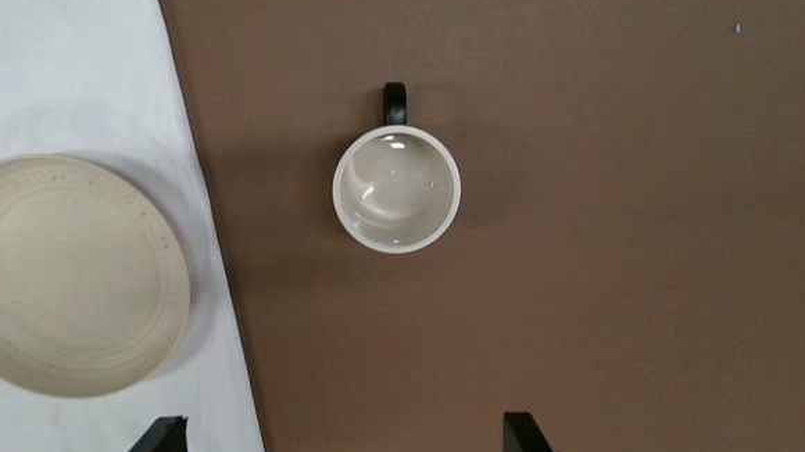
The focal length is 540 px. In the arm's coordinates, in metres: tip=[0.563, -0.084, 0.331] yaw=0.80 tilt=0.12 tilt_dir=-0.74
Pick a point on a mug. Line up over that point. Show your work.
Mug: pixel (397, 190)
Going straight down, the gripper lands at: (363, 208)
Gap right in the image ≈ 0.031 m
Gap up in the image ≈ 0.016 m
Image right, in the arm's axes = (cos(yaw), sin(yaw)) = (cos(0.80), sin(0.80)) = (0.697, 0.717)
Image up, in the arm's axes = (-sin(yaw), cos(yaw)) = (-0.717, 0.697)
Move = gap right × image right + gap up × image up = 0.031 × (0.697, 0.717) + 0.016 × (-0.717, 0.697) = (0.010, 0.033) m
New position = tip + move = (0.563, -0.084) + (0.010, 0.033) = (0.573, -0.051) m
Distance to move = √(0.010² + 0.033²) = 0.034 m
Already lined up (within 0.02 m)? 0.034 ≥ 0.02, so no
